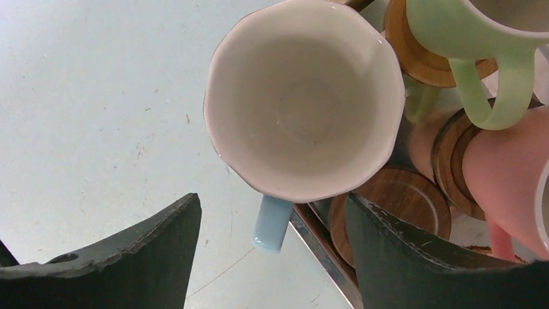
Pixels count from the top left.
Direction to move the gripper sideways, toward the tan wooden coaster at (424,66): right.
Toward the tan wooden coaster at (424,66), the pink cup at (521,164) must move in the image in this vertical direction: up.
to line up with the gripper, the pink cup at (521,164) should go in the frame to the left.
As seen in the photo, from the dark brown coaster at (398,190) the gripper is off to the left.
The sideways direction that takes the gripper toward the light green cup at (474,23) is right.
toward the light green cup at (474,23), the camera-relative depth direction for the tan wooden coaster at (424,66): closer
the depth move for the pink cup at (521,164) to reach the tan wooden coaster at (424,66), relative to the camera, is farther
